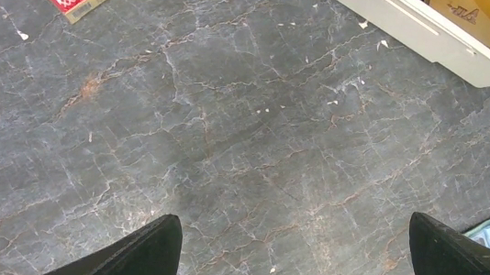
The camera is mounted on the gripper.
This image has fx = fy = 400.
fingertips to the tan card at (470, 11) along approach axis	26.2 centimetres
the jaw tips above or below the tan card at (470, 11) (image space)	below
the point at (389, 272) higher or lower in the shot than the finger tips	lower
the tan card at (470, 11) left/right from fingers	16.0 centimetres to the right
